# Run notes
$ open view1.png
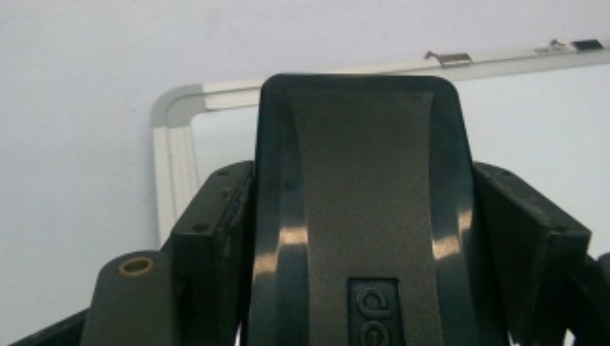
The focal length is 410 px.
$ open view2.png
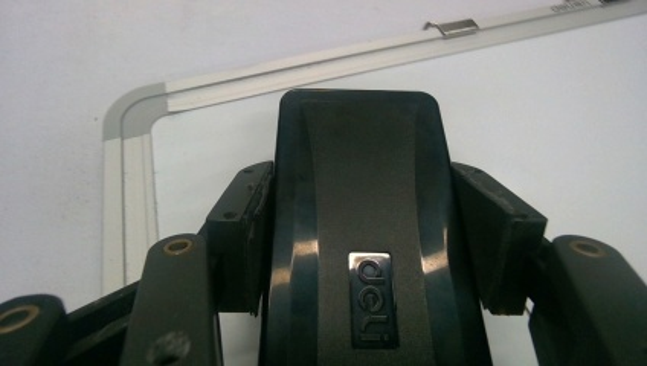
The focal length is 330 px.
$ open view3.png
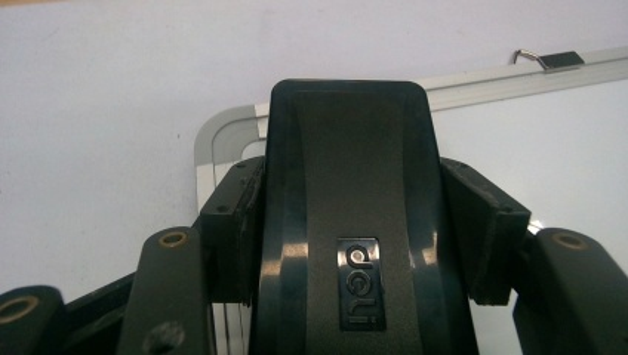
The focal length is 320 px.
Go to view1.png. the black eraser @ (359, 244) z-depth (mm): 75
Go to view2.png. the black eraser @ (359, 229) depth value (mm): 75
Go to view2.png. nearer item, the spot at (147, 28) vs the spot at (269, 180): spot at (269, 180)
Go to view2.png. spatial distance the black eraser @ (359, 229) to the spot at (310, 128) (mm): 31
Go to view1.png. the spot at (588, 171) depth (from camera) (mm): 202
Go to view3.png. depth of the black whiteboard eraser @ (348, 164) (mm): 83
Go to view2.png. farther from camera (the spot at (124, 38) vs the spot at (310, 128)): spot at (124, 38)
